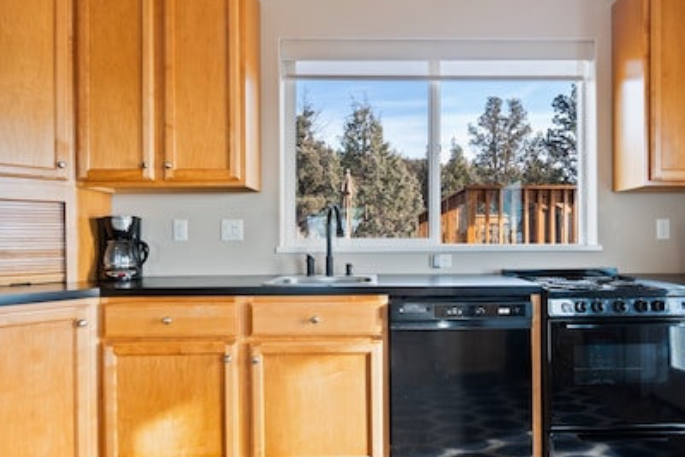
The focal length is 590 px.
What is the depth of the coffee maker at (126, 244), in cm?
290.5
